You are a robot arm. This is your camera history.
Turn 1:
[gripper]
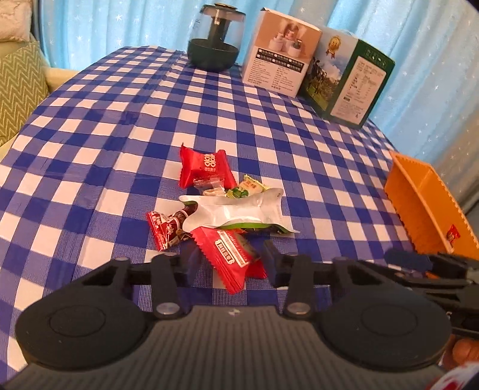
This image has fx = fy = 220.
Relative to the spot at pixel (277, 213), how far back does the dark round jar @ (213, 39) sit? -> 211 millimeters
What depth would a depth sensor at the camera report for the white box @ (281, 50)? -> 403 millimeters
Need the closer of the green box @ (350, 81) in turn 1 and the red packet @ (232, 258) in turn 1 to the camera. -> the red packet
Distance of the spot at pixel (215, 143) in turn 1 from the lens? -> 280 millimeters
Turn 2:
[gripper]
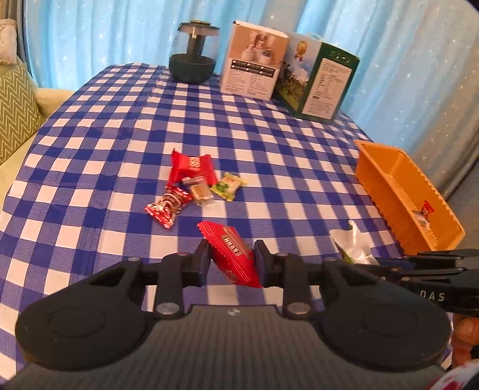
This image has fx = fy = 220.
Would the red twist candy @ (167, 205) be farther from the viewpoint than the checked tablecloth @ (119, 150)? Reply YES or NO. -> NO
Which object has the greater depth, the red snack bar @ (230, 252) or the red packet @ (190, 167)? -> the red packet
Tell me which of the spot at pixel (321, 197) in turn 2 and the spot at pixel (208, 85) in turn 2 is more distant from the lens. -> the spot at pixel (208, 85) in turn 2
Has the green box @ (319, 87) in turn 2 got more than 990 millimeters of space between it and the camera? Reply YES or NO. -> NO
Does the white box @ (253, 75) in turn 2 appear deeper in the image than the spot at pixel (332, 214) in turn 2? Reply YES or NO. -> YES
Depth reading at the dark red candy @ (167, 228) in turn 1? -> 168 millimeters
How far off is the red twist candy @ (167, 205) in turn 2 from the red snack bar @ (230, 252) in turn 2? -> 120 millimeters
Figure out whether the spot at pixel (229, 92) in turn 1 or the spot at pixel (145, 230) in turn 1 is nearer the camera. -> the spot at pixel (145, 230) in turn 1
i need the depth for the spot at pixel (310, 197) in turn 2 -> 317 millimeters
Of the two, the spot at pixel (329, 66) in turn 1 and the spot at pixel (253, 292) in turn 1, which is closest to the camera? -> the spot at pixel (253, 292) in turn 1
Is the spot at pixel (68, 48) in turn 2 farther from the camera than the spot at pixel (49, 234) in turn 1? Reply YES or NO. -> YES
